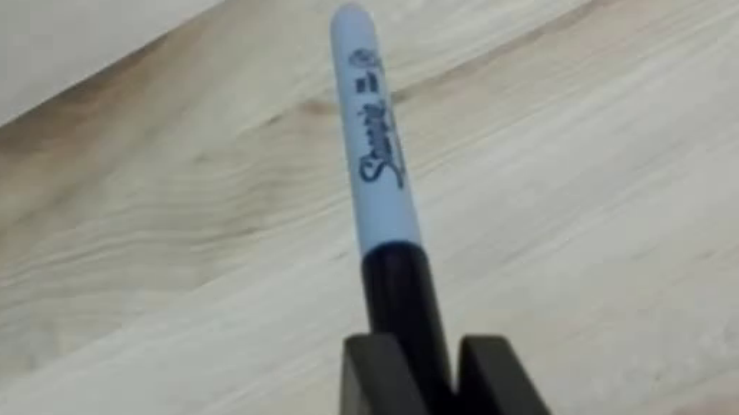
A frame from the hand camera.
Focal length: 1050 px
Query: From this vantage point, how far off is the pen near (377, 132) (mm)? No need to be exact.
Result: 208
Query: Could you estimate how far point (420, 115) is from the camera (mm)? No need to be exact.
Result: 371
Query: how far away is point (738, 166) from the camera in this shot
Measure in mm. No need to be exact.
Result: 384
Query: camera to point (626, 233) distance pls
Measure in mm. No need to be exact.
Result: 389
